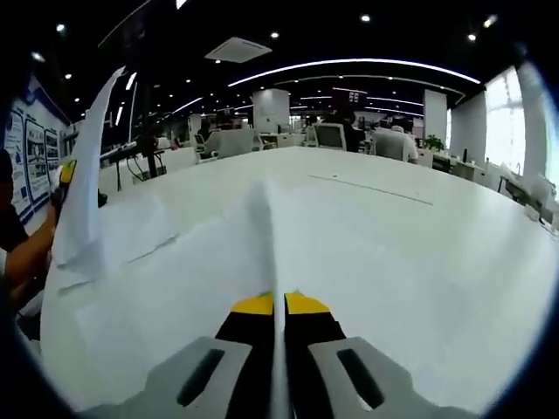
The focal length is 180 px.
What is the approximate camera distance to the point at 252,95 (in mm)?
4686

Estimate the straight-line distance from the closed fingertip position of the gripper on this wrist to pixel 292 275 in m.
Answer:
0.016

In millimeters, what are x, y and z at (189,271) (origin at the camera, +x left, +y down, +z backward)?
(82, 53, -145)

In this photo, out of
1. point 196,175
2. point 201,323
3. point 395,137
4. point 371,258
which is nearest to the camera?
point 201,323

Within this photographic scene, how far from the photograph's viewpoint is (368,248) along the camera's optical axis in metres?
0.169

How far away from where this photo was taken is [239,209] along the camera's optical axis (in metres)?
0.263

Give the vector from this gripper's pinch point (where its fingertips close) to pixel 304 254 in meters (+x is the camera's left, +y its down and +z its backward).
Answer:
(-0.011, -0.016, -0.040)

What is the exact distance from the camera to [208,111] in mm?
4800

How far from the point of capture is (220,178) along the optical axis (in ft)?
1.407

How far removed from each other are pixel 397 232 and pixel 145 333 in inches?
10.56

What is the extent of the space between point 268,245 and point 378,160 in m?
0.729

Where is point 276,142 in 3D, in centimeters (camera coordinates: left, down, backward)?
(7.2, -140.3, -353.7)

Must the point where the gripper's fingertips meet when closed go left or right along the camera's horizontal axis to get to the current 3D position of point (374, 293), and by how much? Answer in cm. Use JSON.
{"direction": "right", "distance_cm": 6.0}

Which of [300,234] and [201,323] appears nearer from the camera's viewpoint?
[201,323]

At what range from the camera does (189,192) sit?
34.7cm

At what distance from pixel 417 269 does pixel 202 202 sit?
315mm

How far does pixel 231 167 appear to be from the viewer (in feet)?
1.800

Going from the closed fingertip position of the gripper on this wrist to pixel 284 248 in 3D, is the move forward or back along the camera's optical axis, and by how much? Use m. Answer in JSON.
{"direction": "forward", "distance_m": 0.049}

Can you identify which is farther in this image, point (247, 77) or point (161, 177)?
point (247, 77)

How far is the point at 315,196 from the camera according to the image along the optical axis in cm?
30.1

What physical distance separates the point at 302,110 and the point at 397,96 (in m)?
3.422

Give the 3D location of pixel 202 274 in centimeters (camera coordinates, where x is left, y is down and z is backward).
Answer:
(6.7, 5.4, -14.3)

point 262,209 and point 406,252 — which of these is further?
point 262,209

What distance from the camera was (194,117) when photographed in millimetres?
4828

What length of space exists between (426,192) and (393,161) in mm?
476

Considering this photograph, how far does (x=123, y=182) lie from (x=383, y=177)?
1.920m

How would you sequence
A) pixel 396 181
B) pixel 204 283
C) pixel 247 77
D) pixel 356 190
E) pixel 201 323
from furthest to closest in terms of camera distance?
pixel 247 77 → pixel 396 181 → pixel 356 190 → pixel 204 283 → pixel 201 323
